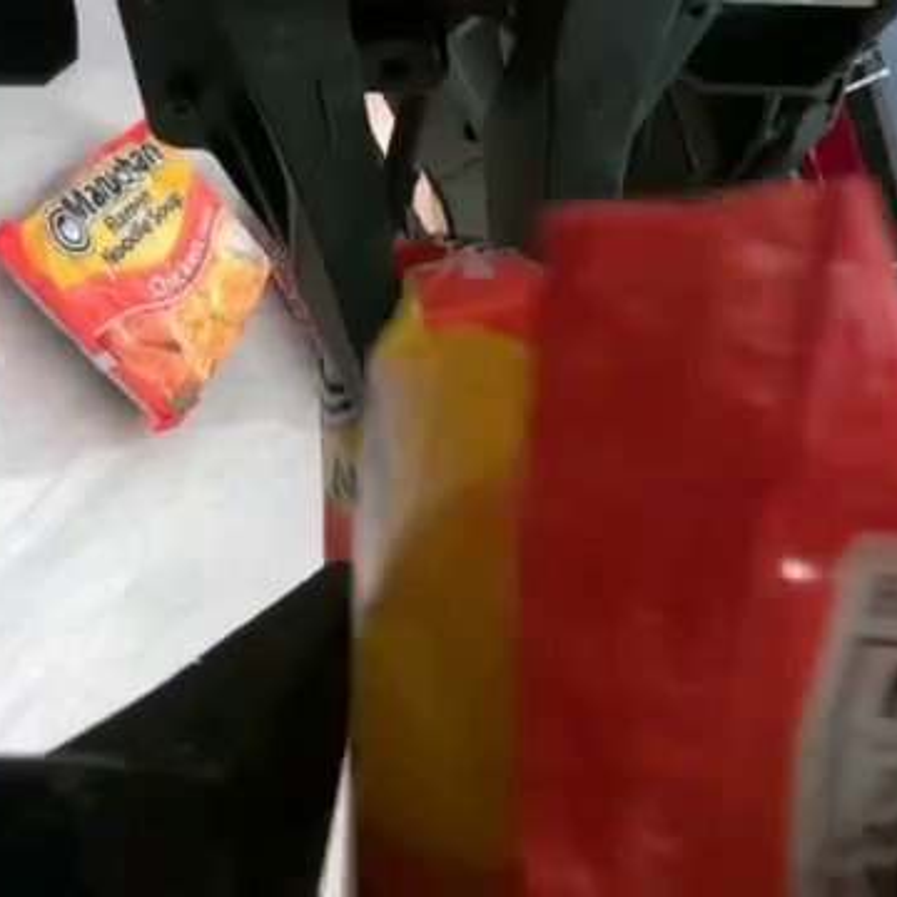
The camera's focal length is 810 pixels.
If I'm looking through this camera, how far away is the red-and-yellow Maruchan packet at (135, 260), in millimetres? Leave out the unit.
373
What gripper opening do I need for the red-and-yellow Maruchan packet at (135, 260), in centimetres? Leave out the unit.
10.4
